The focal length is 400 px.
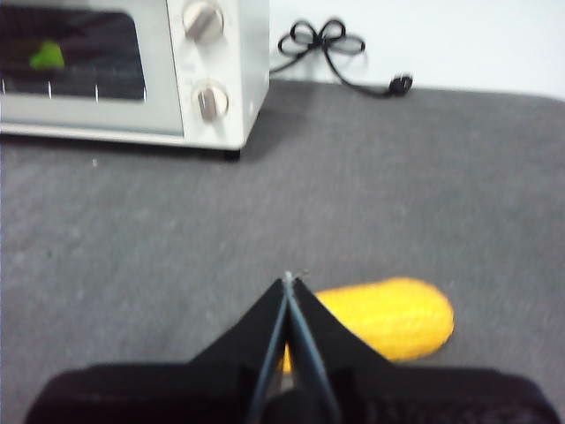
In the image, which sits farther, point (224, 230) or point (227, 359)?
point (224, 230)

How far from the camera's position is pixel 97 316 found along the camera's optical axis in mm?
265

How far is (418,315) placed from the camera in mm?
236

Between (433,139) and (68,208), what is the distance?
0.439m

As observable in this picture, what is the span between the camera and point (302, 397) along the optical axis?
96 mm

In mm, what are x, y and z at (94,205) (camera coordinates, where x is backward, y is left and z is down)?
(-369, 181, -5)

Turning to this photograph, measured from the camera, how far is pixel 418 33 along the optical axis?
68.2 cm

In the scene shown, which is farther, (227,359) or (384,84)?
(384,84)

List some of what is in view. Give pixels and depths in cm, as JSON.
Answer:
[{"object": "yellow corn cob", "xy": [388, 319], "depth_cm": 23.0}]

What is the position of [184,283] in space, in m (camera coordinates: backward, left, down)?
(-0.294, 0.077, 0.053)

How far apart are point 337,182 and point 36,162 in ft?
1.056

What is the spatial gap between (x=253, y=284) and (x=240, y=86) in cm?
19.9

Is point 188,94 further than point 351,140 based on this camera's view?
No

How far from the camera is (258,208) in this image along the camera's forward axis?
379 mm

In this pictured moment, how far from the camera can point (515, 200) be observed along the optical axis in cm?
41.6

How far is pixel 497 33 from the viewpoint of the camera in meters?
0.673

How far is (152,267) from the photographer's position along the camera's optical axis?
30.6 cm

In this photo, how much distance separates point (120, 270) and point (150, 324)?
61 millimetres
